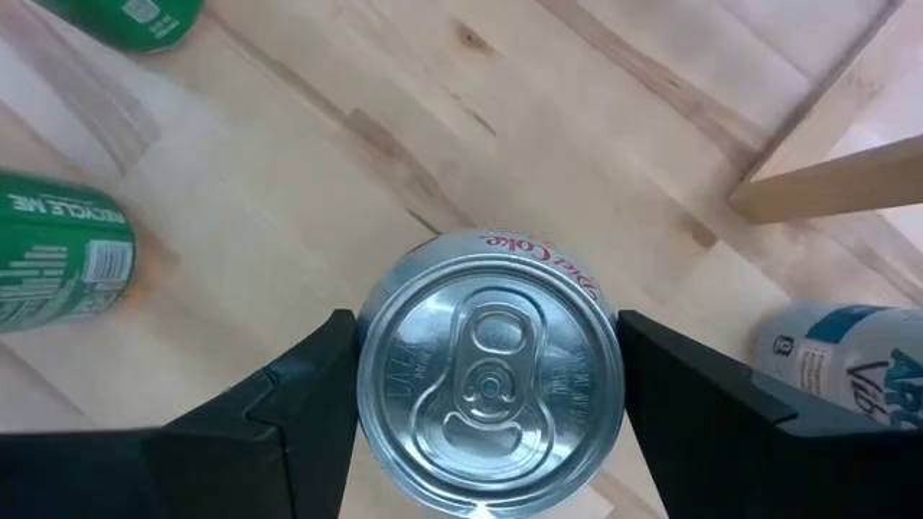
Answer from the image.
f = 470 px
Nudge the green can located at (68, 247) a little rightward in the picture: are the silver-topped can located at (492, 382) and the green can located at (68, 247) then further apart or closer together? closer together
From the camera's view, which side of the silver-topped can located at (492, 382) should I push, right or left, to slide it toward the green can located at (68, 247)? right
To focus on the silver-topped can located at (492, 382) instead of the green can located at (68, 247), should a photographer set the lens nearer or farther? nearer
